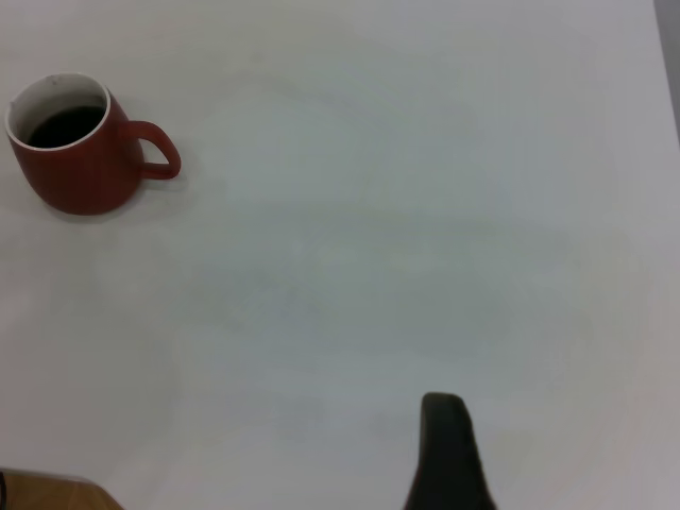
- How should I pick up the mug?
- Grip it by the handle and keep it upright, since there seems to be dark liquid inside.
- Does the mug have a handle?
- Yes, the mug has a handle on its side.
- Can you tell how far the red cup @ (80, 175) is from the camera?
- About 0.512m.
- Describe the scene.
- A dark red mug with a pale interior and dark contents stands on a plain, light-coloured surface, near the upper left. Most of the surface is empty. A dark gripper part reaches in from the bottom edge, and a brown object is partly visible in the lower left corner.
